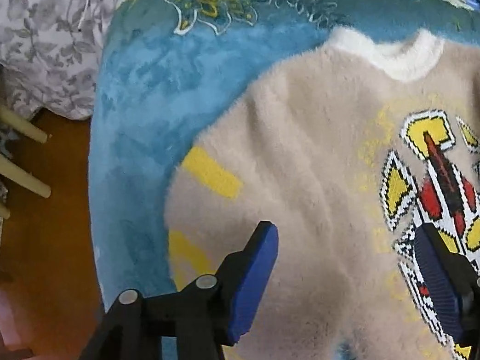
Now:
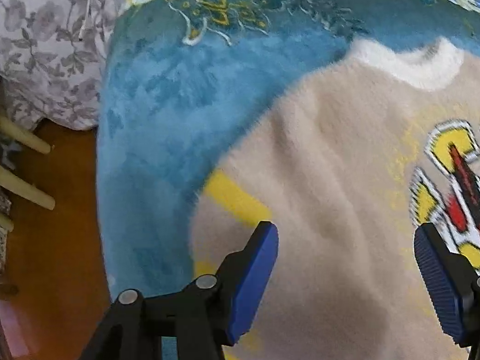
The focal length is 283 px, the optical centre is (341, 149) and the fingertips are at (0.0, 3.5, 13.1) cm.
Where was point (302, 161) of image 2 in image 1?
[273, 140]
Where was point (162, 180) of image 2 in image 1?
[148, 158]
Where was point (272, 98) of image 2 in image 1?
[248, 82]
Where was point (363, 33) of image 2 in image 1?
[346, 25]
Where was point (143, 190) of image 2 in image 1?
[130, 168]
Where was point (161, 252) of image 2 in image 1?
[142, 226]
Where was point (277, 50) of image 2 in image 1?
[261, 40]
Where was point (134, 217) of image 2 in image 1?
[120, 194]
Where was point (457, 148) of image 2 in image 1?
[431, 136]
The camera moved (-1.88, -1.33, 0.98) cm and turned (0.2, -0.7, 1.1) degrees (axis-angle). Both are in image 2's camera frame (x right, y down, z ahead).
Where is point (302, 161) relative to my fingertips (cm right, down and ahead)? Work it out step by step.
Match in image 1: (273, 140)
Lens distortion: small
Without the rotation = (273, 140) rotated by (-0.2, 0.7, -1.1) degrees = (277, 142)
Parallax in x = 277 − 302 = -25 px
Pixels from centre = 277 − 341 = -64 px
Depth = (focal length × move right − pixels from centre × move ahead) ÷ parallax = (283 × (-1.88) − (-64) × 0.98) ÷ (-25) = (-532.04 − (-62.72)) ÷ (-25) = -469.32 ÷ (-25) = 18.8 cm
Right of the camera = (x − centre x) × depth ÷ focal length = (302 − 341) × 18.8 ÷ 283 = -2.6 cm
Down from the camera = (y − centre y) × depth ÷ focal length = (161 − 149) × 18.8 ÷ 283 = 0.8 cm
From the fingertips = (right, down, depth) − fingertips = (-2.6, 0.8, 18.8) − (0.0, 3.5, 13.1) = (-2.6, -2.7, 5.7) cm
Between the fingers? no
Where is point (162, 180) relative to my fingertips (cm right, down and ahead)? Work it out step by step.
Match in image 1: (148, 158)
Lens distortion: too large to triangulate
Depth by eye ≈ 18.9 cm
Right of the camera ≈ -14.1 cm
Down from the camera ≈ 2.5 cm
From the fingertips = (right, down, depth) − fingertips = (-14.1, 2.5, 18.9) − (0.0, 3.5, 13.1) = (-14.1, -1.0, 5.8) cm
Between the fingers? no
